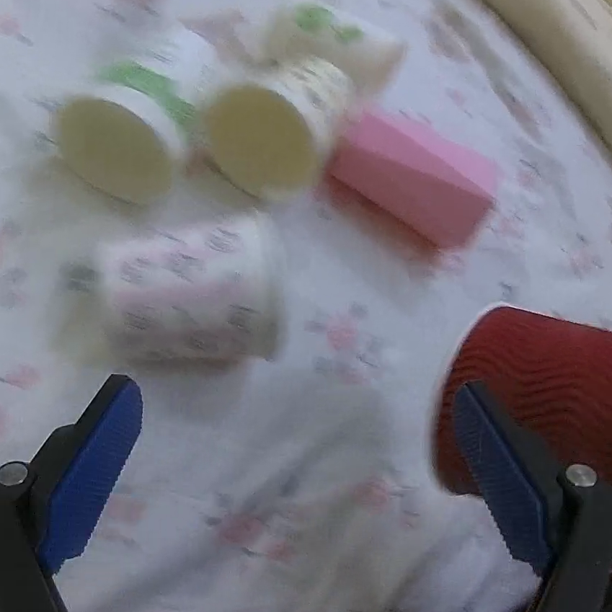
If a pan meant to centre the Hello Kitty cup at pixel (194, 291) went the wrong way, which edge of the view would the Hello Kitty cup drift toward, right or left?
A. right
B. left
B
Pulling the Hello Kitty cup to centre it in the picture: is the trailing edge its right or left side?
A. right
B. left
B
